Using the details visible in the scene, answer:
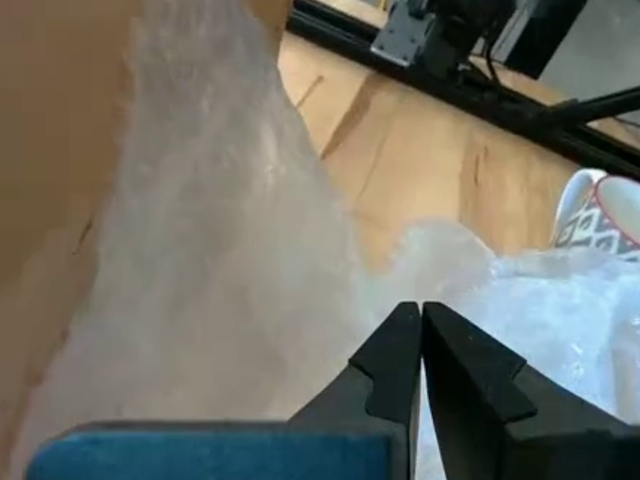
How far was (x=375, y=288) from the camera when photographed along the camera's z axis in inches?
13.57

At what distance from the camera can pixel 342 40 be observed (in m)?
0.549

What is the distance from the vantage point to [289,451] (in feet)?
0.116

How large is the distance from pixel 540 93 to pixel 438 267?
0.423m

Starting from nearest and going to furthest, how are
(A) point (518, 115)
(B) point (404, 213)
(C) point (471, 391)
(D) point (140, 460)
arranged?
(D) point (140, 460) < (C) point (471, 391) < (B) point (404, 213) < (A) point (518, 115)

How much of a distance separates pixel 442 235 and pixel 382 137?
0.448 ft

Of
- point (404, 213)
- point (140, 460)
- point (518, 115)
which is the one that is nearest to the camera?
point (140, 460)

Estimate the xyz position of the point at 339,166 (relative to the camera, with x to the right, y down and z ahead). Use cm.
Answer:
(1.9, -6.5, 42.2)

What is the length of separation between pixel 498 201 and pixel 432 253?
13.0 cm

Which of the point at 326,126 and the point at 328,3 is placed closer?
the point at 326,126

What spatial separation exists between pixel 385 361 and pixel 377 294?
0.271 metres

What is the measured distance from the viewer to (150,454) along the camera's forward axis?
1.44 inches

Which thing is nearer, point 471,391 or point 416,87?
point 471,391

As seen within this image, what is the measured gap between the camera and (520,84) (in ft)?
2.074

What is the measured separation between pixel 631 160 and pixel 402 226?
36.6cm

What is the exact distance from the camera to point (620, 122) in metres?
0.635

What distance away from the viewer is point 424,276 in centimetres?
35.1

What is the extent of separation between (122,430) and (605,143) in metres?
0.650

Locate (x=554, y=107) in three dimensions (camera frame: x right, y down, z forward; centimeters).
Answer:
(28.2, -16.0, 54.2)

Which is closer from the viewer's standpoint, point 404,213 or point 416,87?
point 404,213

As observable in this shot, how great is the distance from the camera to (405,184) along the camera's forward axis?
43.1cm

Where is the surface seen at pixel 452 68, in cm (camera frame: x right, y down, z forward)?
(15.6, -20.2, 54.2)

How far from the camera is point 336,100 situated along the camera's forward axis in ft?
1.607
